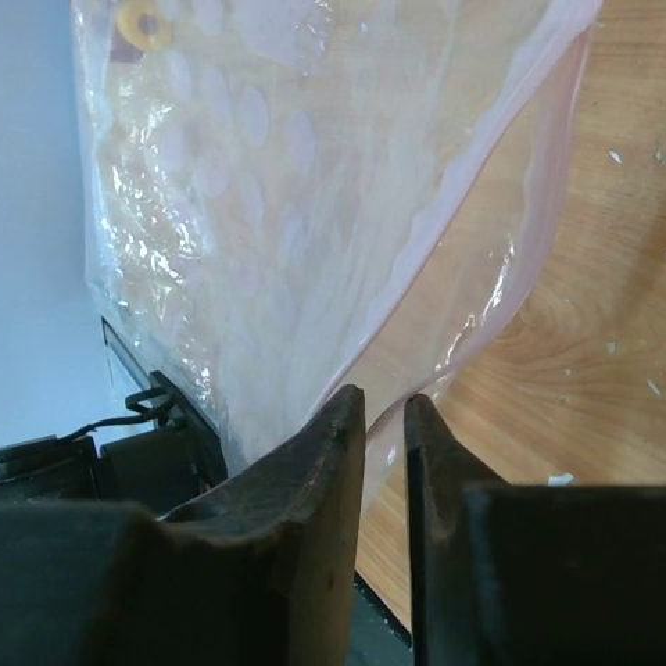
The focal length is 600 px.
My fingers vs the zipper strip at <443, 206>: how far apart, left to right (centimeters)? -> right 1.7 cm
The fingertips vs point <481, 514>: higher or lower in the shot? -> higher
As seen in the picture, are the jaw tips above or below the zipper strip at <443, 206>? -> below
